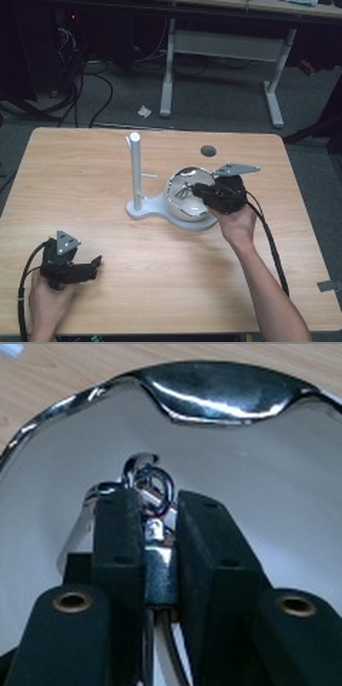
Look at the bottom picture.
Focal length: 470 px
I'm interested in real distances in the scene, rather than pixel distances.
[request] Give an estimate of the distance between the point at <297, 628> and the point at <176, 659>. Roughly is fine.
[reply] 4 cm
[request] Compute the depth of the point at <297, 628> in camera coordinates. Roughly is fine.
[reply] 7 cm
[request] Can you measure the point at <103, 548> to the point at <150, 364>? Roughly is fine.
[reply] 27 cm
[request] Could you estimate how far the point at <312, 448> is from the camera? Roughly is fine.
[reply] 15 cm
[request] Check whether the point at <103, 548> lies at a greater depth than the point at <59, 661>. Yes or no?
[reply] Yes
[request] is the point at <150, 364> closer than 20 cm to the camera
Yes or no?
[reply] No
